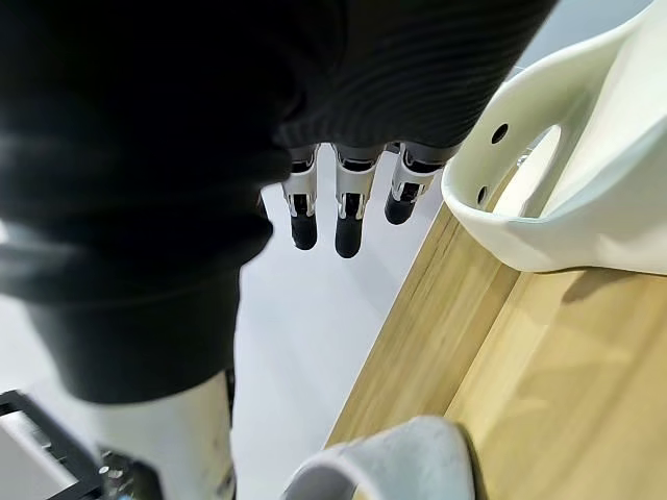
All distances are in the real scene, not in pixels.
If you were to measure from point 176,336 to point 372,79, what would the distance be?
0.06m

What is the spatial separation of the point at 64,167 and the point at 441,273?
0.26 m

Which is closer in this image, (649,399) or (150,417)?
(150,417)

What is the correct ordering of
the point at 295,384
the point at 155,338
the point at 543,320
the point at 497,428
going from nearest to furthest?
1. the point at 155,338
2. the point at 497,428
3. the point at 543,320
4. the point at 295,384

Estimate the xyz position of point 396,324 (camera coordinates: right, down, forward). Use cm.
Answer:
(6.4, 5.4, 27.5)

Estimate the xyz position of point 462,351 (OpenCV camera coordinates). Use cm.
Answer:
(11.1, 7.2, 25.2)

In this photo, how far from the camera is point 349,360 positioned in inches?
13.47

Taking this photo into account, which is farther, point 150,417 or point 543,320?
point 543,320

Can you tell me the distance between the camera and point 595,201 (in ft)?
0.42

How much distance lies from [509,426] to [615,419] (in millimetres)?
45

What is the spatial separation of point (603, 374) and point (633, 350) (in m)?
0.01

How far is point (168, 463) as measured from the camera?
63 millimetres

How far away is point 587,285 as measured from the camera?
0.15m

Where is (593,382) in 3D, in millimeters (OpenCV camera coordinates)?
(97, 43, 112)

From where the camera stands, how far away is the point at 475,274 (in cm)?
24.9

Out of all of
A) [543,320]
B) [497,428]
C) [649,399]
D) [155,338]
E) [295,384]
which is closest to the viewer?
[155,338]

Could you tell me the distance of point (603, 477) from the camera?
9.0 centimetres

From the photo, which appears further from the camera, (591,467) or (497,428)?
(497,428)

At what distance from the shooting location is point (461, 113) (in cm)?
6.7

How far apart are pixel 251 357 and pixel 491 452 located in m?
0.30

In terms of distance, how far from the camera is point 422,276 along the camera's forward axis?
0.877 feet

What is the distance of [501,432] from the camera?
0.14 metres

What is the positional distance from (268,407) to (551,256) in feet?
1.09
